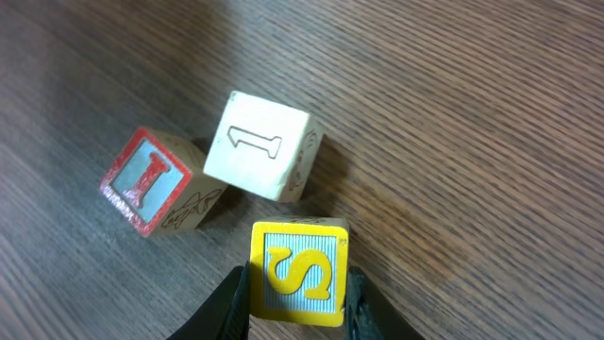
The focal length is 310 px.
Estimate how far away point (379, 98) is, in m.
0.121
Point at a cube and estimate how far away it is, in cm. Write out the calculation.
Position in the image: (156, 185)
Opposite edges: (121, 154), (203, 216)
Apparent size = sqrt((203 - 121)**2 + (216 - 154)**2) = 103 px
Physical size ~ 3.9 cm
Distance from the camera = focal length * physical size / apparent size = 310 * 3.9 / 103 = 11.7 cm
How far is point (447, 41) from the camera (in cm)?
11.7
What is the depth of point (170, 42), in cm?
14.7
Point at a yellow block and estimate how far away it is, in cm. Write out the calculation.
Position in the image: (298, 255)
Opposite edges: (250, 267), (346, 273)
Apparent size = sqrt((346 - 250)**2 + (273 - 267)**2) = 96 px
Physical size ~ 2.9 cm
Distance from the camera = focal length * physical size / apparent size = 310 * 2.9 / 96 = 9.4 cm
